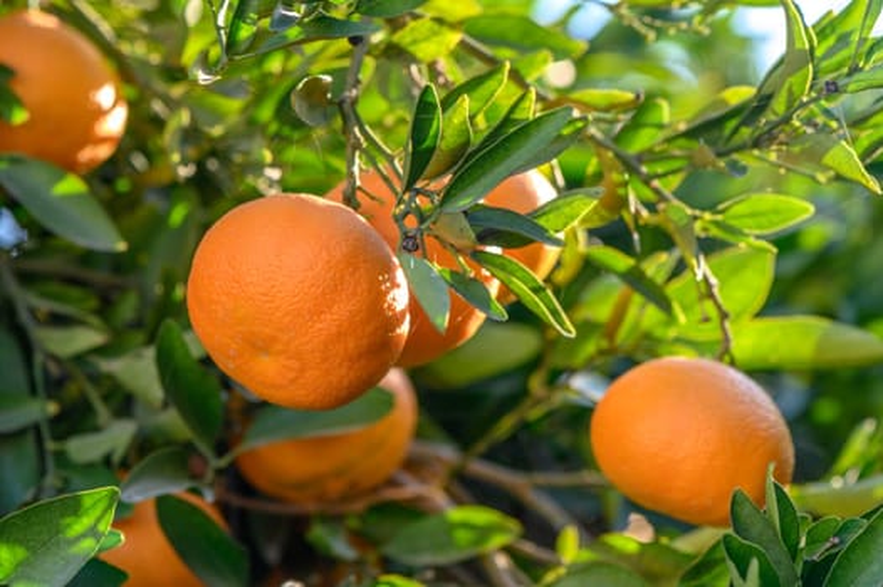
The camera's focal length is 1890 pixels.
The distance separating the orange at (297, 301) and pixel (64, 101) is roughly 0.197 metres.
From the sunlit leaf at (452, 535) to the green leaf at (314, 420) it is 0.096 metres.
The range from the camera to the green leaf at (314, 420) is 0.723 metres.
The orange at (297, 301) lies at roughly 0.577 metres from the camera.
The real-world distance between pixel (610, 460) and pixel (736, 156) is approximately 0.115 metres.
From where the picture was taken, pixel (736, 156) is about 0.656 metres away.
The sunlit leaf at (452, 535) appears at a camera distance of 0.785 metres.
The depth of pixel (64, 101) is 0.727 metres.
